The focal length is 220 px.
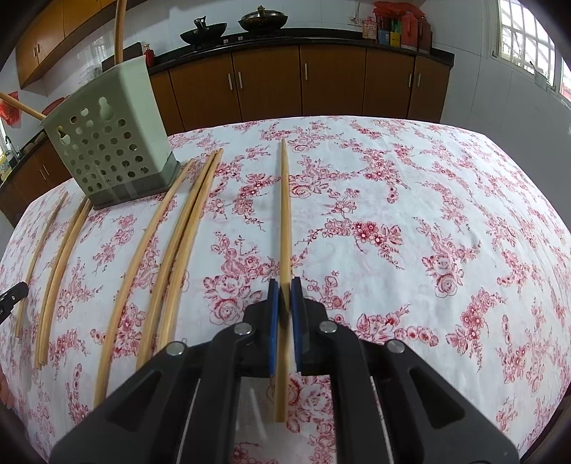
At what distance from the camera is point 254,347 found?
0.241 feet

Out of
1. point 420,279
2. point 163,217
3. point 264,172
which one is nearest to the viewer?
point 420,279

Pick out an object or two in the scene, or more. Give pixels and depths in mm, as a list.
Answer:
- single chopstick (284,213): 168 mm

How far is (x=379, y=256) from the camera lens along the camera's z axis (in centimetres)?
13.9

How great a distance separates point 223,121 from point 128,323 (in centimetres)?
133.5

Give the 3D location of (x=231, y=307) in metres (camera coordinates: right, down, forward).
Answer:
(-0.032, 0.045, 0.123)

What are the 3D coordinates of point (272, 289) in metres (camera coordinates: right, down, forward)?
(-0.006, 0.029, 0.109)

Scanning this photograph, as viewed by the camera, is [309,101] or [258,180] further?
[309,101]

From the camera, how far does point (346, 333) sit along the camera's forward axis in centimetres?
7.4

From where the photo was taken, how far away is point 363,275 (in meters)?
0.13

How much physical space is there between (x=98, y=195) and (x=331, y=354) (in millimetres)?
279

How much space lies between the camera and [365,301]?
0.393 feet

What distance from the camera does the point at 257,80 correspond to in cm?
101.9

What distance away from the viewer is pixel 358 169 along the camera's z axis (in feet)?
0.68

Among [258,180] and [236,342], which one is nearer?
[236,342]

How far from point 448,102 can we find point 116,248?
1958mm

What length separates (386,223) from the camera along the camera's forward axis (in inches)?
6.20
